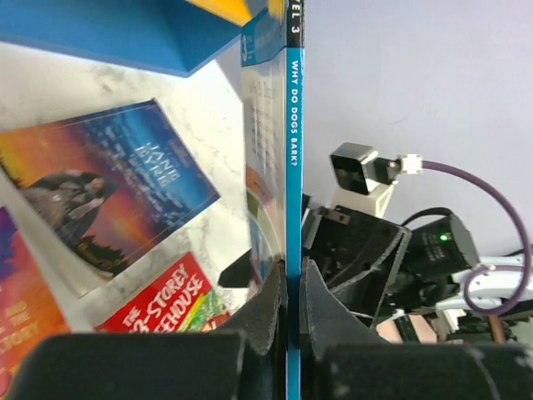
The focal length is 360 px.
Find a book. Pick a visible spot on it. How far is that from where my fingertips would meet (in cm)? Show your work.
Where the fingertips would meet: at (294, 266), depth ≈ 14.9 cm
Book: at (111, 181), depth ≈ 34.9 cm
Ahead = object depth - fingertip depth = 34.9 - 14.9 = 20.0 cm
Right of the fingertips ≈ -18.2 cm
Down from the fingertips ≈ -5.8 cm
Distance = √(ahead² + right² + down²) = √(20.0² + (-18.2)² + (-5.8)²) = 27.7 cm
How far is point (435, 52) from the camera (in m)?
0.619
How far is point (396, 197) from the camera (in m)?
0.792
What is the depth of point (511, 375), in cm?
3.2
